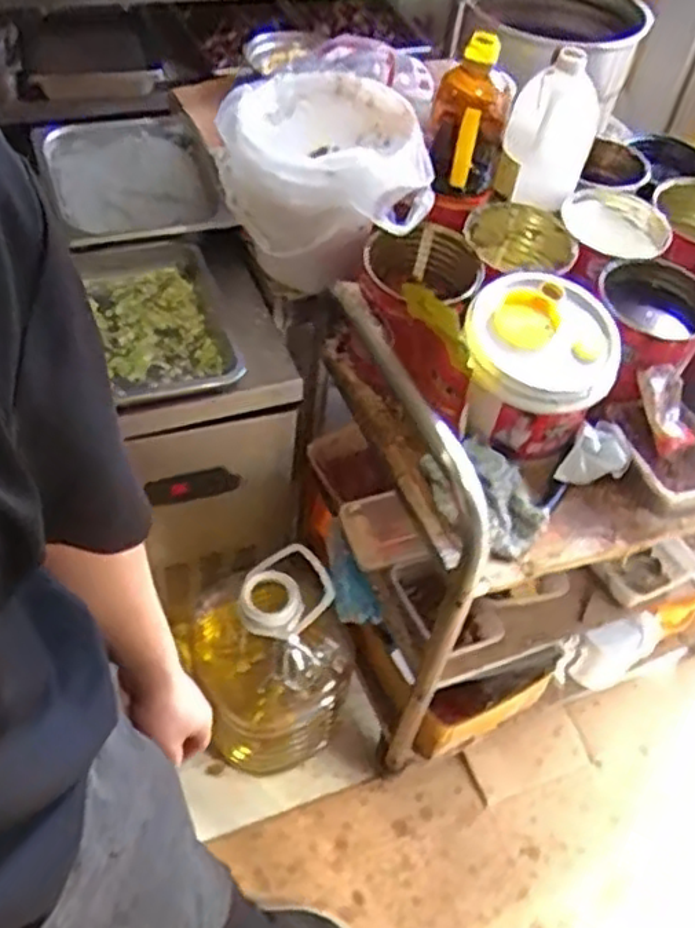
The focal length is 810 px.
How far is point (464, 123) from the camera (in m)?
1.138
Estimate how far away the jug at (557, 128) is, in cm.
123.8
